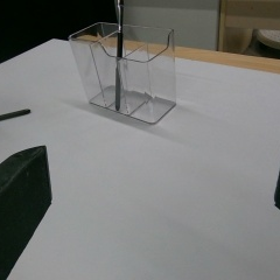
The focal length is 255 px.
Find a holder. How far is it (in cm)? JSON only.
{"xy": [138, 75], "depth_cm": 28.8}
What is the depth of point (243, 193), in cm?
23.1
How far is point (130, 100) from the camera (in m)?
0.324
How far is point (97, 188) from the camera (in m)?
0.259
